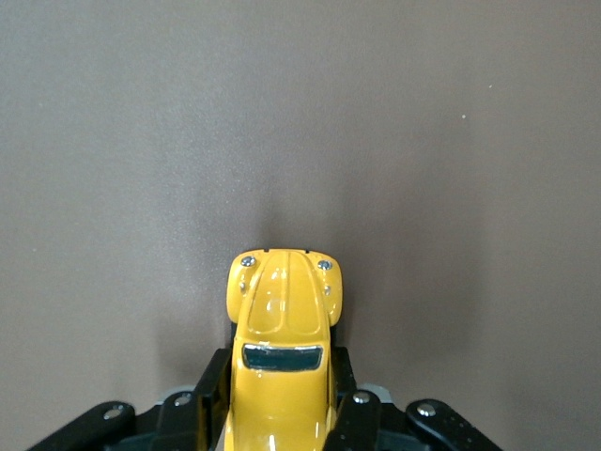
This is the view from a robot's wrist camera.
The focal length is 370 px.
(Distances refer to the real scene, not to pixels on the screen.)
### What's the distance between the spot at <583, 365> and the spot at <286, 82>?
Approx. 0.192 m

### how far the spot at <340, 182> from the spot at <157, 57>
Approx. 0.097 m

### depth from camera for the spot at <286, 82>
Approx. 0.161 m

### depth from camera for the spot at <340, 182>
Approx. 0.164 m

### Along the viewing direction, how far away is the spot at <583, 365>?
Approx. 0.172 m

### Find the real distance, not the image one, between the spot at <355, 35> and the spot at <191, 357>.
Approx. 0.162 m

